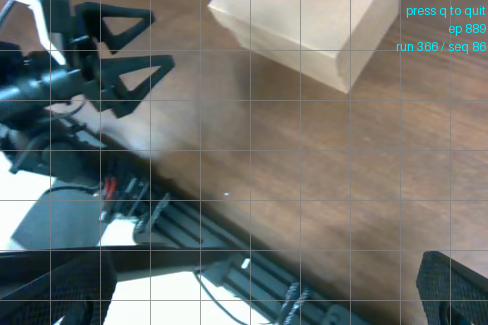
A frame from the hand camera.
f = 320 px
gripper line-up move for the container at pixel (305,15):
right: 4.1 cm and up: 5.7 cm
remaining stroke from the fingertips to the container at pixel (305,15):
32.0 cm
